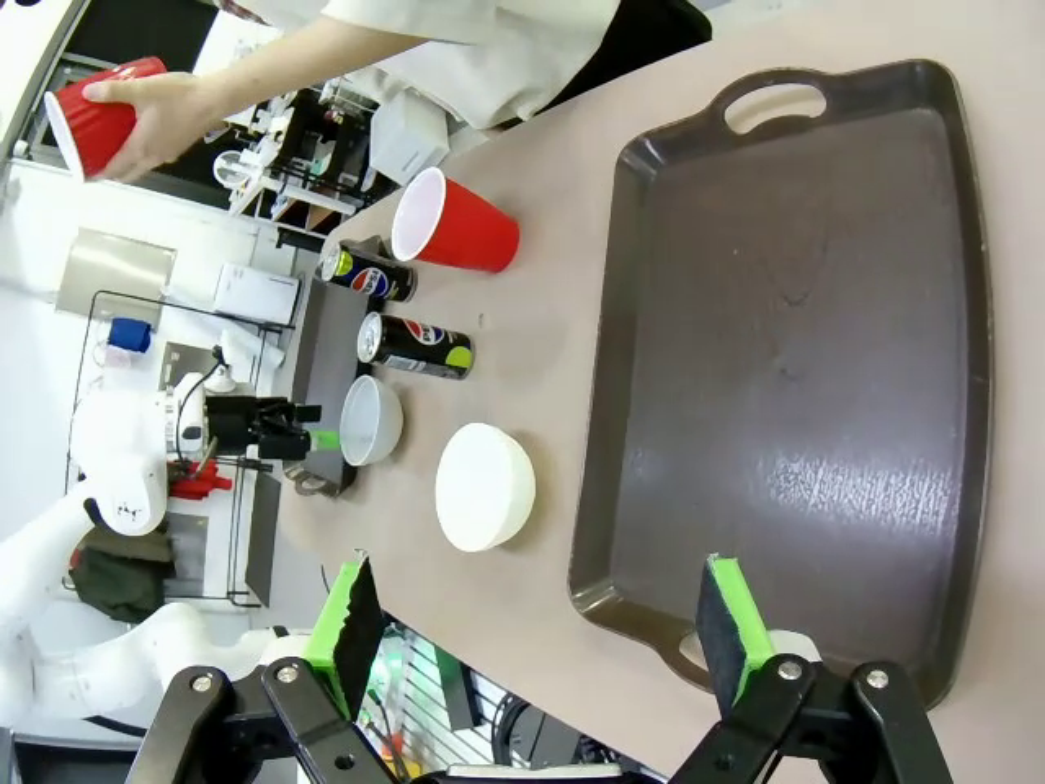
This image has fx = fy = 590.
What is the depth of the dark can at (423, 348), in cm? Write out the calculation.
Physical size ≈ 12.0 cm
Opposite edges: (360, 335), (472, 359)
Size in pixels = √((472 − 360)² + (359 − 335)²) = 115 px
Distance from the camera = focal length × physical size ÷ size in pixels = 590 × 12.0 ÷ 115 = 61.6 cm
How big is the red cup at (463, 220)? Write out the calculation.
Physical size ≈ 12.7 cm
Opposite edges: (397, 212), (517, 227)
Size in pixels = √((517 − 397)² + (227 − 212)²) = 121 px
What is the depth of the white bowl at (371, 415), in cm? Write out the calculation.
Physical size ≈ 10.4 cm
Opposite edges: (371, 378), (371, 463)
Size in pixels = 463 − 378 = 85 px
Distance from the camera = focal length × physical size ÷ size in pixels = 590 × 10.4 ÷ 85 = 72.2 cm
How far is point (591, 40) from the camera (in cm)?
55.8
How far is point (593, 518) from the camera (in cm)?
44.2
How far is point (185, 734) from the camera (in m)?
0.072
